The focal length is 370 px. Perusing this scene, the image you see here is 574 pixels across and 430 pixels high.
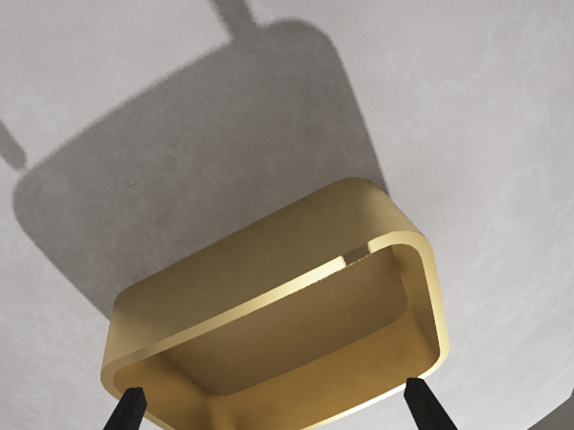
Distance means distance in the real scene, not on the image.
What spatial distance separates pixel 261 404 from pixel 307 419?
0.029 m

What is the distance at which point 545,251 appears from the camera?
196 mm

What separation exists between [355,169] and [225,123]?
52mm

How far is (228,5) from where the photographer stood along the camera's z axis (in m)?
0.100

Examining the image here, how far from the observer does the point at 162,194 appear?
12.6 centimetres

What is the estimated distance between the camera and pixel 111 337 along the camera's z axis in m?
0.121

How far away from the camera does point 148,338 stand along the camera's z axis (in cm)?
11.2

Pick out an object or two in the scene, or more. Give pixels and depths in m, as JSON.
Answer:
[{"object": "tray", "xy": [289, 338], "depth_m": 0.174}]

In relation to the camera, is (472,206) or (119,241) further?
(472,206)

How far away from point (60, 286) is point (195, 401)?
8.9cm

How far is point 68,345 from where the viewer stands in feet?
0.501

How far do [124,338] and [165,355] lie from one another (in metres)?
0.053

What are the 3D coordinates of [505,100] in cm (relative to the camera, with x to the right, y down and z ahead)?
(9.5, -5.0, 13.6)

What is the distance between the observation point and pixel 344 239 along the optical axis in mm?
111

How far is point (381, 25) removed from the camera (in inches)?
4.41

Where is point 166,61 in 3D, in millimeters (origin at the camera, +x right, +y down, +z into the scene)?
(-37, -48, 104)
